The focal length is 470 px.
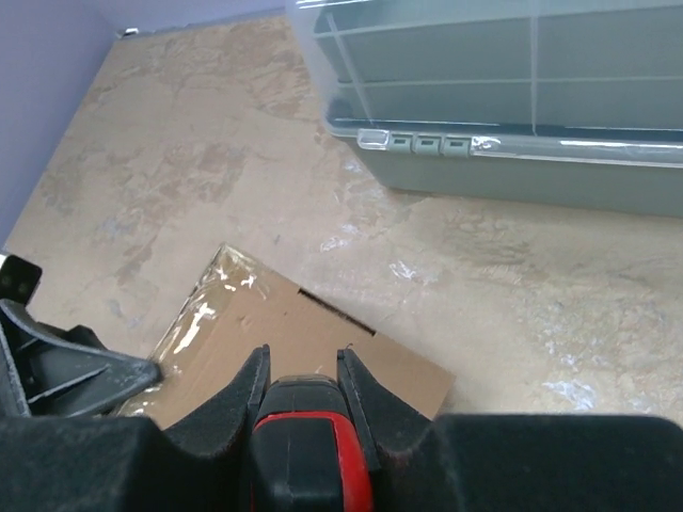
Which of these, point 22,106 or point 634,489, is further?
point 22,106

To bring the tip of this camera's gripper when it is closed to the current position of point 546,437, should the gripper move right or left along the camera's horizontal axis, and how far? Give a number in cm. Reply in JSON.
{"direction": "right", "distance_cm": 2.6}

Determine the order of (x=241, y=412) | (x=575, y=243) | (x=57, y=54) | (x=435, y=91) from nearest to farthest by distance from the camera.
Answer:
(x=241, y=412) < (x=435, y=91) < (x=575, y=243) < (x=57, y=54)

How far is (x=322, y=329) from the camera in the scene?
1.026ft

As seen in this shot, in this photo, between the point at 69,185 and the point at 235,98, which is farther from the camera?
the point at 69,185

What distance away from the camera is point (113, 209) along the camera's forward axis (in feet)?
1.955

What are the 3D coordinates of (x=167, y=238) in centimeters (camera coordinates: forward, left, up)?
(53.6, 20.7, 2.1)

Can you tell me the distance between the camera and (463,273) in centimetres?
39.1

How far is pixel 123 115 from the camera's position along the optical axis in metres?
0.678

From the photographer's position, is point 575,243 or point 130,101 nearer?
point 575,243

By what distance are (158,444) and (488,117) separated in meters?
0.304

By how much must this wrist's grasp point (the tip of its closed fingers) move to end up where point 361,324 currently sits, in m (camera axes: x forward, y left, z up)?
(0.169, -0.024, -0.019)

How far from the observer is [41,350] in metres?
0.299

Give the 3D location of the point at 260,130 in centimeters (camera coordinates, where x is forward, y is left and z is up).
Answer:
(55.2, 9.7, 15.0)

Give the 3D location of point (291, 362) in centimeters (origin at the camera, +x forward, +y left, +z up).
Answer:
(12.2, 1.3, -2.8)

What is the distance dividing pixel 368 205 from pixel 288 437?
0.390 metres

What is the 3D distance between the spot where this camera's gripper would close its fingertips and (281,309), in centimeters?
16.9

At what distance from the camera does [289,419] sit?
0.080 metres

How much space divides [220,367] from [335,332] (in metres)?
0.080

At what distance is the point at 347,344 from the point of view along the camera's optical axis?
1.020 feet

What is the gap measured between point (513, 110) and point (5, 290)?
1.254ft

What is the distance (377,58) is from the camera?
0.288m

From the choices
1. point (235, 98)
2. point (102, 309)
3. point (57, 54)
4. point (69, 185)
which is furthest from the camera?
point (57, 54)

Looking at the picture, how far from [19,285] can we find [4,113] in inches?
18.48

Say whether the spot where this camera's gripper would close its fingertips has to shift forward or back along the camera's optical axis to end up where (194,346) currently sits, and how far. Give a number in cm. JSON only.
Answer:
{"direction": "forward", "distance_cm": 15.7}

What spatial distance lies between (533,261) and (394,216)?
0.127 metres

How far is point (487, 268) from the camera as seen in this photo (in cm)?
38.6
